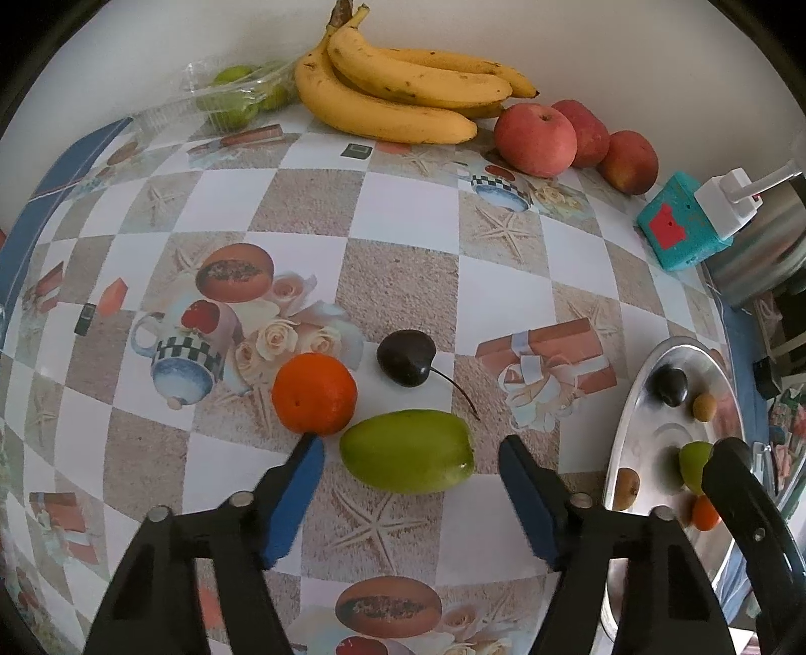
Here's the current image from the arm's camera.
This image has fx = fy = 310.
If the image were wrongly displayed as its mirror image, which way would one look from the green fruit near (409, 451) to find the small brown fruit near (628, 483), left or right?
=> Left.
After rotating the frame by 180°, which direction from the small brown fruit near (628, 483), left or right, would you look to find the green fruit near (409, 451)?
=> Right.
